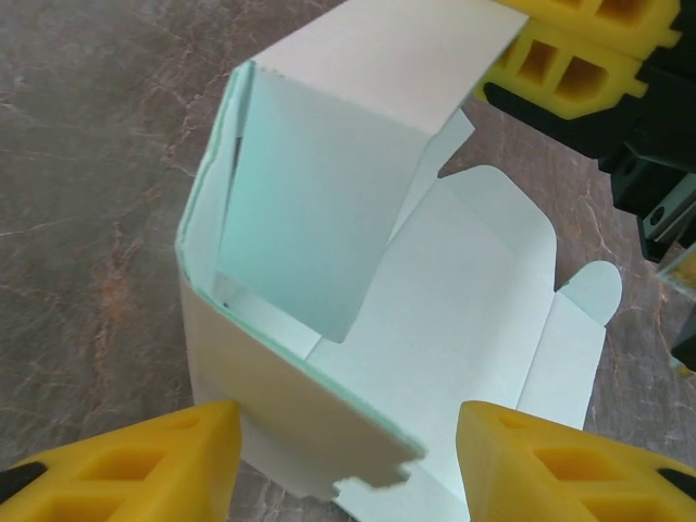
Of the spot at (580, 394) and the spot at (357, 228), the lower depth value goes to the spot at (357, 228).
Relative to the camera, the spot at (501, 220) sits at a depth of 261 millimeters.
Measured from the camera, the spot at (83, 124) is 171 millimeters away.
